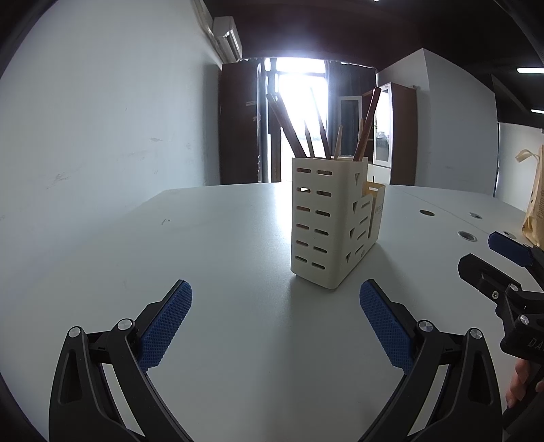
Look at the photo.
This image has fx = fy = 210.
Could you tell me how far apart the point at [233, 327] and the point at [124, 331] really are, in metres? 0.205 m
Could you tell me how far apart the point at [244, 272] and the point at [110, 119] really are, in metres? 0.734 m
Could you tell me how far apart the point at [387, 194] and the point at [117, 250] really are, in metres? 1.021 m
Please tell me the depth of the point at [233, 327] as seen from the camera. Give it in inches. 9.4 in
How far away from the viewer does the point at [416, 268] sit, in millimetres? 331 mm
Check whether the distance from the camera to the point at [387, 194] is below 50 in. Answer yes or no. Yes
